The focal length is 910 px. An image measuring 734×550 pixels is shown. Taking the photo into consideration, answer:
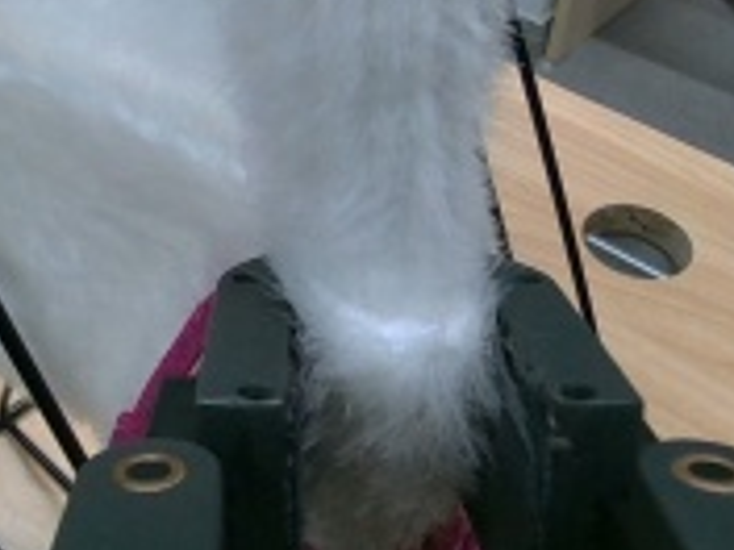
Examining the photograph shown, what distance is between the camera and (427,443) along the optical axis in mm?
92

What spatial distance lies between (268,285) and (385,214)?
19 millimetres

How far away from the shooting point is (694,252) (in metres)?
0.42

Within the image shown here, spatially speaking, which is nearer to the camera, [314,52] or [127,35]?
[314,52]

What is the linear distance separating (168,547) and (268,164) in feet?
0.13

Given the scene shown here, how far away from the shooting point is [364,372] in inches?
3.51

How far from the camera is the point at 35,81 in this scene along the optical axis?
0.12 m

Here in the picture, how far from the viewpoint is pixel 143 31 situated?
0.386 ft

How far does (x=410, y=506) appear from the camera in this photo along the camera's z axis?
0.10m

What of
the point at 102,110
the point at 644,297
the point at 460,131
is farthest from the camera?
the point at 644,297

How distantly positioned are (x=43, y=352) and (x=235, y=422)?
10.6 cm

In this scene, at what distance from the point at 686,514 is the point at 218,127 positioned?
0.219 feet

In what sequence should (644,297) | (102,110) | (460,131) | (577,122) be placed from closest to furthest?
(460,131), (102,110), (644,297), (577,122)

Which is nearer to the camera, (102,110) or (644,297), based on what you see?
(102,110)

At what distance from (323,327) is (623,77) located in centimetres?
158.5

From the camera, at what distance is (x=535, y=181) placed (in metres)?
0.44

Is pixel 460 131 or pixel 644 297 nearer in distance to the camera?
pixel 460 131

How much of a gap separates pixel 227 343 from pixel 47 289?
0.284 feet

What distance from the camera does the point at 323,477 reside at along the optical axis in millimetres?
94

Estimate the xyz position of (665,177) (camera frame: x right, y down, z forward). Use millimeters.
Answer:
(145, -48, 455)

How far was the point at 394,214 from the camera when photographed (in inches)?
3.37

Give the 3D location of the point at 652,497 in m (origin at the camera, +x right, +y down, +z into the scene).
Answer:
(0.021, 0.017, 0.069)

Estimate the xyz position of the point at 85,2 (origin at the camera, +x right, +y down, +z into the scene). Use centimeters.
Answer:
(-3.9, -3.8, 12.3)
